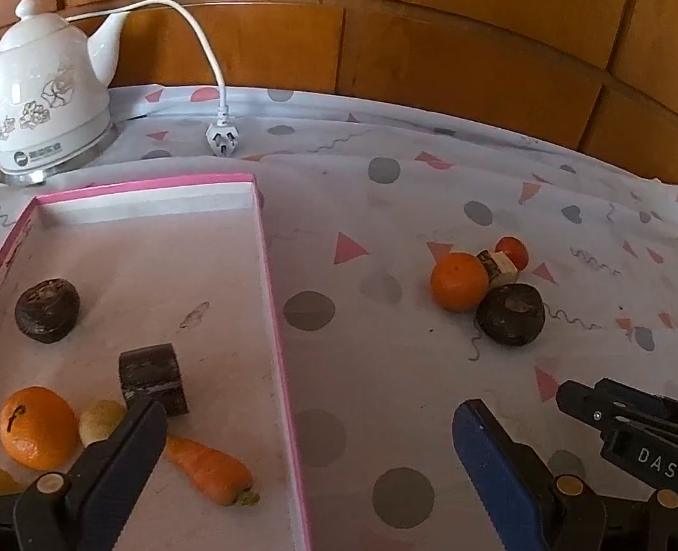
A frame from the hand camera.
Let me know the depth of the pink tray at <238, 356>. Use mm. Return JSON. Answer: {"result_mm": 202}
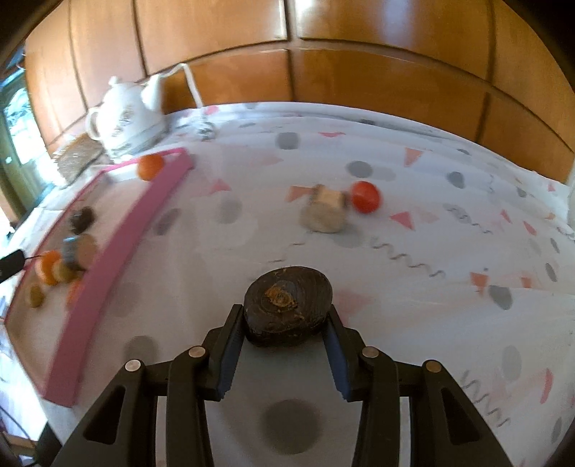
Let me know the depth of the dark round fruit at <288, 305>. Use mm. Return JSON. Answer: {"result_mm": 104}
